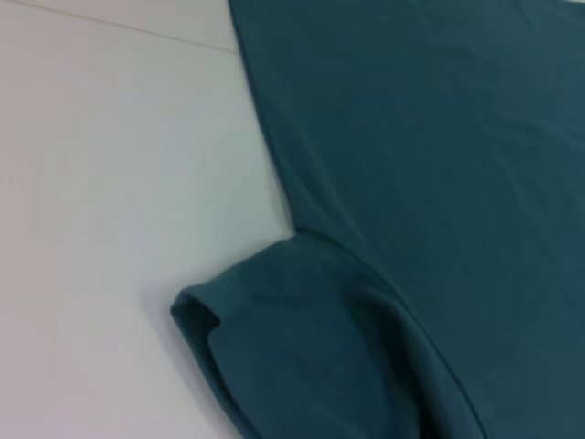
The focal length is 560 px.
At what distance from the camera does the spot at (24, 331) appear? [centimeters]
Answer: 18.7 cm
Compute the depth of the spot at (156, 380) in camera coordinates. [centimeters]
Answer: 19.5 cm
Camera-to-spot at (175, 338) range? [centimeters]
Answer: 20.7 cm
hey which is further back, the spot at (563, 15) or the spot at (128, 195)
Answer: the spot at (563, 15)
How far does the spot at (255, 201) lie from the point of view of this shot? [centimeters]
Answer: 26.9 cm
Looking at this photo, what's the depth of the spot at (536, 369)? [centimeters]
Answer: 26.8 cm
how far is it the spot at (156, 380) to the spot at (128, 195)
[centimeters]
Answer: 8.4 cm
